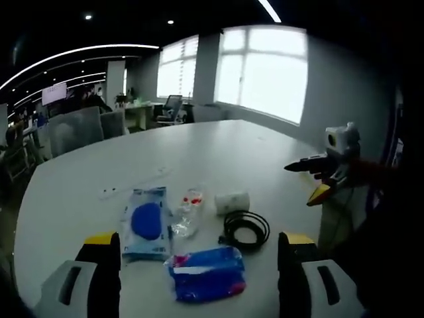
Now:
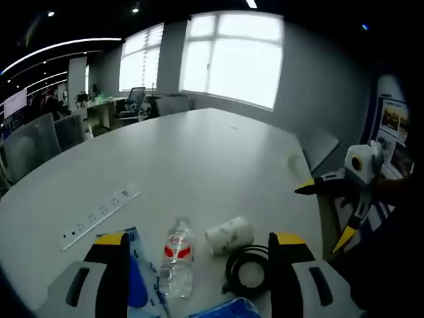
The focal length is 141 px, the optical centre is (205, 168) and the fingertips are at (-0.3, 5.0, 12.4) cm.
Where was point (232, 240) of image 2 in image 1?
[232, 201]
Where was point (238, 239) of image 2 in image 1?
[237, 201]
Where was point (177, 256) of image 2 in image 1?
[191, 203]
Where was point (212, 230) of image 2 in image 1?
[221, 195]
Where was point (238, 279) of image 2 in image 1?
[233, 235]
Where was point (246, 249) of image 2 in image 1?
[243, 214]
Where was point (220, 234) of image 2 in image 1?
[225, 197]
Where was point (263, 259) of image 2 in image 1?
[258, 228]
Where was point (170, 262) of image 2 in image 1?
[185, 208]
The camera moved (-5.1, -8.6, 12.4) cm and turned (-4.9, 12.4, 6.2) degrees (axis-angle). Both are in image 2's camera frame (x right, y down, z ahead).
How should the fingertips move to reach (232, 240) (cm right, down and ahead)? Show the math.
In image 1: (232, 201)
Lens distortion: too large to triangulate
Depth by eye ≈ 23.9 cm
Right of the camera ≈ 5.0 cm
Down from the camera ≈ 13.7 cm
Offset = (right, down, depth) − fingertips = (5.0, 13.7, 23.9) − (-0.3, 5.0, 12.4) = (5.3, 8.7, 11.5) cm
Between the fingers? no
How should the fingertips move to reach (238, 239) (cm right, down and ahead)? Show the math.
In image 1: (237, 201)
Lens distortion: too large to triangulate
Depth by eye ≈ 24.0 cm
Right of the camera ≈ 6.2 cm
Down from the camera ≈ 13.5 cm
Offset = (right, down, depth) − fingertips = (6.2, 13.5, 24.0) − (-0.3, 5.0, 12.4) = (6.5, 8.5, 11.6) cm
Between the fingers? no
